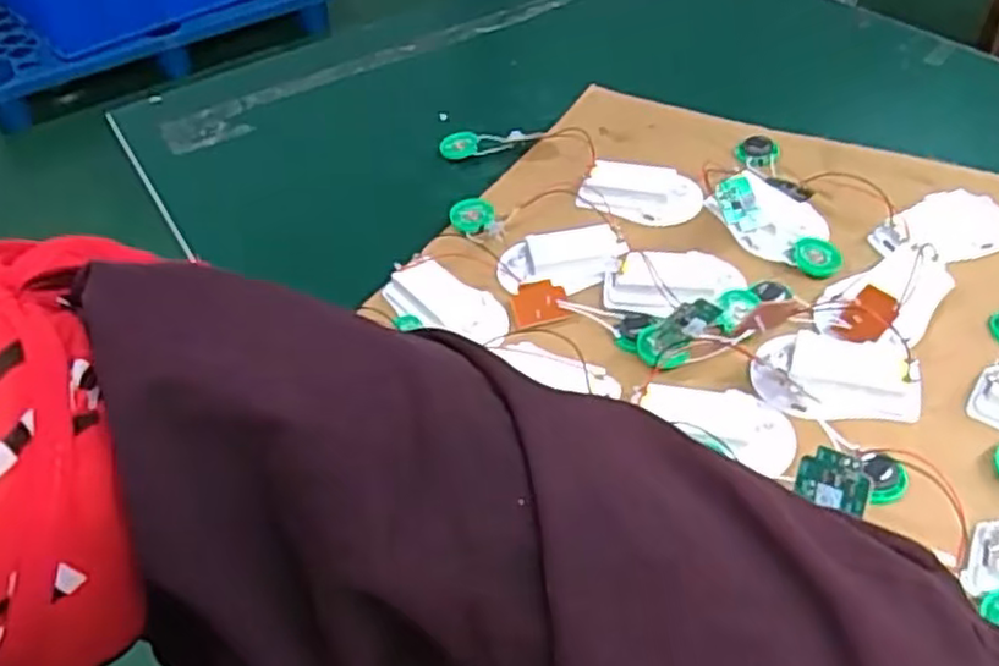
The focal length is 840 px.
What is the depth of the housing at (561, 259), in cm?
50.5
